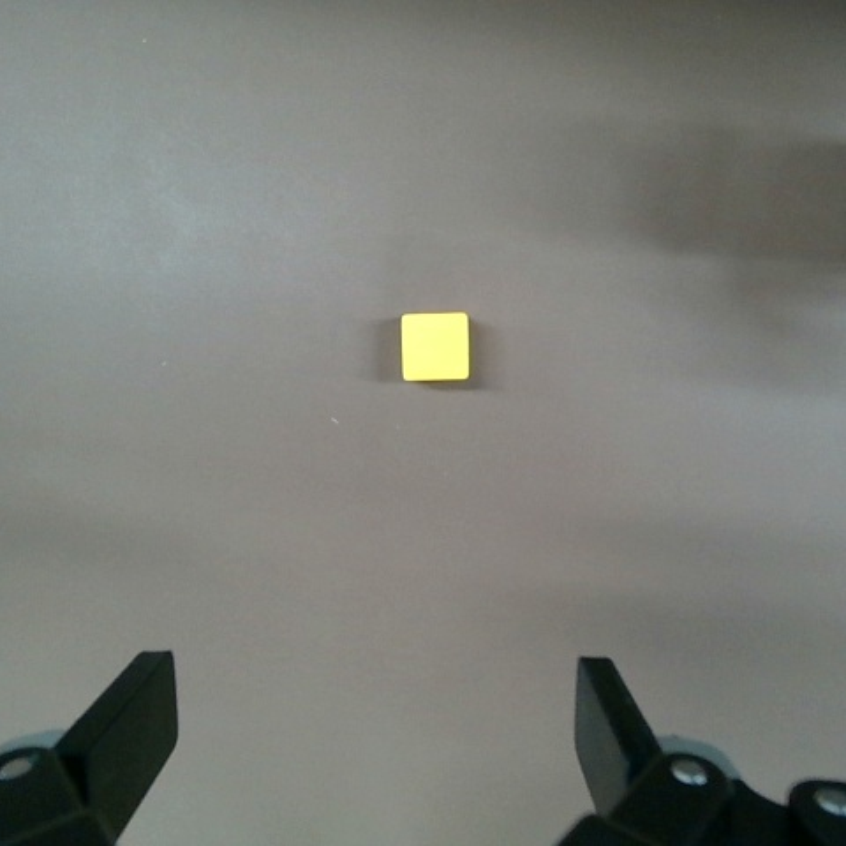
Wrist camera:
Is it an upward or downward move in the gripper's image to point at the small bright yellow cube at (436, 339)?
up

What's the z-distance of the small bright yellow cube at (436, 339) from the camera? Measure in mm. Roughly is fine. Digits only.
510

Please say if the small bright yellow cube at (436, 339) is on the left or right of the tool.
right

